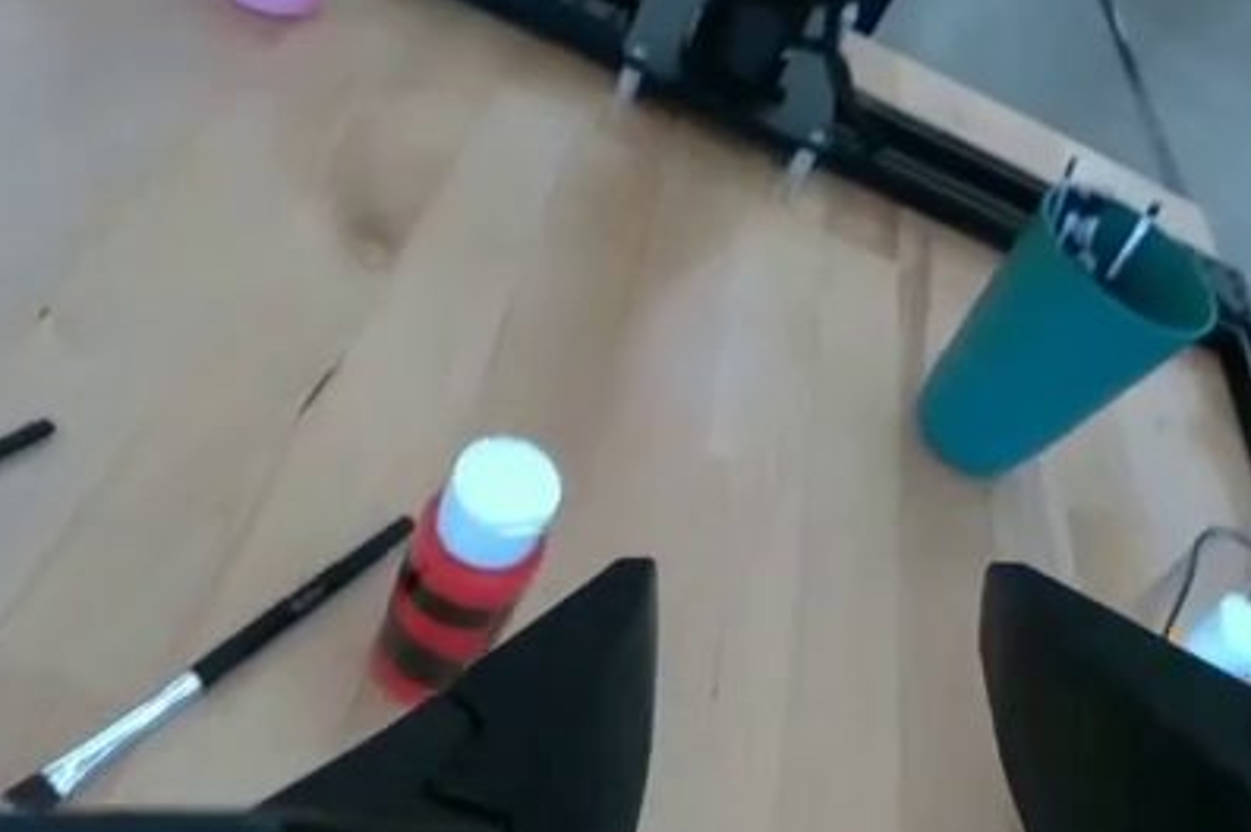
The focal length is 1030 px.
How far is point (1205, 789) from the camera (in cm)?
6.6
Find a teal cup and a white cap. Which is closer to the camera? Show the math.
Teal cup: pixel (1066, 332), depth ≈ 41.1 cm
White cap: pixel (499, 502), depth ≈ 24.9 cm
Depths: 24.9 < 41.1
Closer to the camera: white cap
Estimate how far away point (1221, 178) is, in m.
3.255
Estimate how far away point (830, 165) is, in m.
0.600
